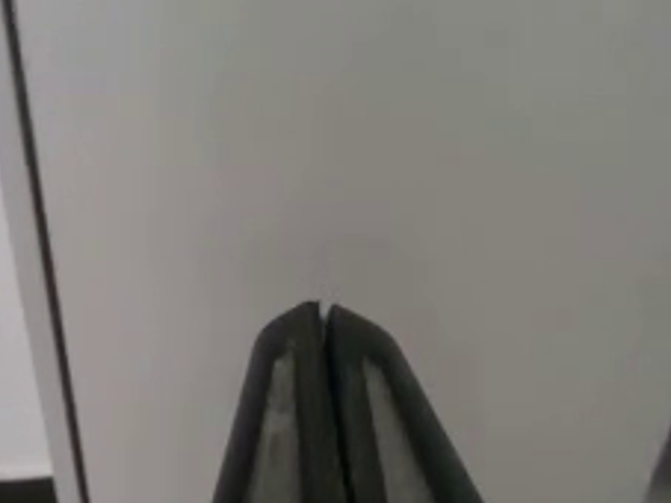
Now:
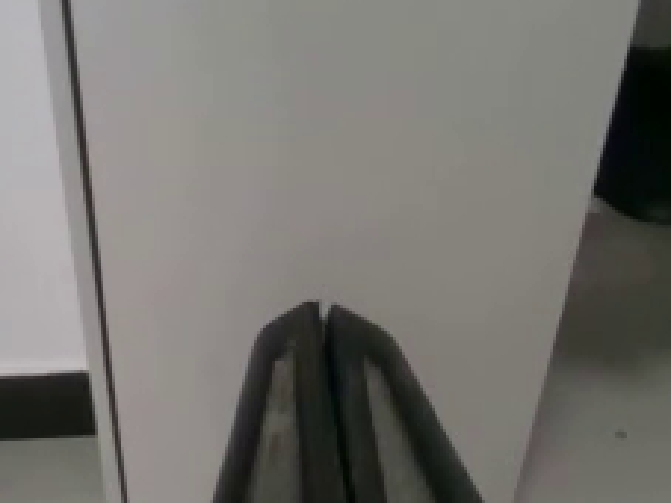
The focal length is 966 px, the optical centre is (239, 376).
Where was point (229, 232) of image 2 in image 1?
[232, 408]
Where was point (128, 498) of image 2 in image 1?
out of view
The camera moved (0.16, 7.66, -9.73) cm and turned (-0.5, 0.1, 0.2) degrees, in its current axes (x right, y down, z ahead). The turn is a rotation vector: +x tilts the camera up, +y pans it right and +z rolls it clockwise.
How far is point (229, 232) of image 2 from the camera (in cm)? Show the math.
Same point in image 1: (232, 408)
Lens distortion: small
Corrected for the turn = (232, 408) rotated by (0.5, -0.1, -0.2) degrees = (230, 400)
Shift in y = 400 - 232 = 168 px
Pixels from centre = 400 - 376 = 24 px
Depth = (focal length * move down - pixels from centre * move ahead) / shift = (966 * 7.66 - 24 * (-9.73)) / 168 = (7399.56 - (-233.52)) / 168 = 7633.08 / 168 = 45.4 cm
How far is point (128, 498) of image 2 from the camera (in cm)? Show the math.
Same point in image 1: out of view, so can't triangulate
Depth by eye ≈ 56.3 cm
